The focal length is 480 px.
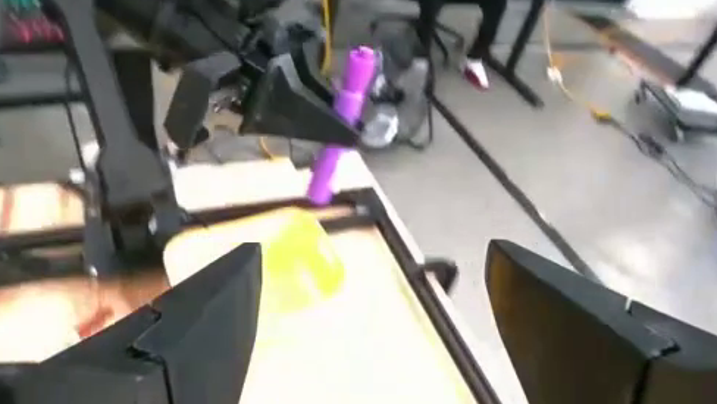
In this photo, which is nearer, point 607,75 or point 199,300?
point 199,300

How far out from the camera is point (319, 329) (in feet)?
2.048

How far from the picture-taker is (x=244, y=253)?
98mm

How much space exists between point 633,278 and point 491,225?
0.625 metres

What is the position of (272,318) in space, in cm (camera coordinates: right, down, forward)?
(-10.8, 14.4, 59.9)

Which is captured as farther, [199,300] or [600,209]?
[600,209]

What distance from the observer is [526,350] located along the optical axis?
0.092 meters

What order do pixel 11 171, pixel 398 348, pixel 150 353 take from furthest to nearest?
pixel 11 171 → pixel 398 348 → pixel 150 353

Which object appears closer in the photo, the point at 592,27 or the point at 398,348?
the point at 398,348

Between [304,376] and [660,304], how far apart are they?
1.939 m

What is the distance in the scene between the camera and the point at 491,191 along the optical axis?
2.334m

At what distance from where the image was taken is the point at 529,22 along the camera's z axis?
3.092 m

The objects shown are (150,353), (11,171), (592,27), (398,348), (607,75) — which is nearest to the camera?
(150,353)

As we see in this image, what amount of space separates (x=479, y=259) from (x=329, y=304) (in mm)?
1436

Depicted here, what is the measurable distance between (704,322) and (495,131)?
51.67 inches

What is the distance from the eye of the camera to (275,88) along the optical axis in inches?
12.11

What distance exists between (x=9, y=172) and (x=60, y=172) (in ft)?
0.599

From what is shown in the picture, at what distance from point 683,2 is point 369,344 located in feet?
17.070

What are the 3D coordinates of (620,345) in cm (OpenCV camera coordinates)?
(3.5, 1.9, 6.6)

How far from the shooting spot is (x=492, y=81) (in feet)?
10.518

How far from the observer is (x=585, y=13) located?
442.3cm

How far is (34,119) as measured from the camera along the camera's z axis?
6.653 feet

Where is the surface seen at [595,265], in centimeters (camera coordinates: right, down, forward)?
(101.4, 26.8, 210.3)
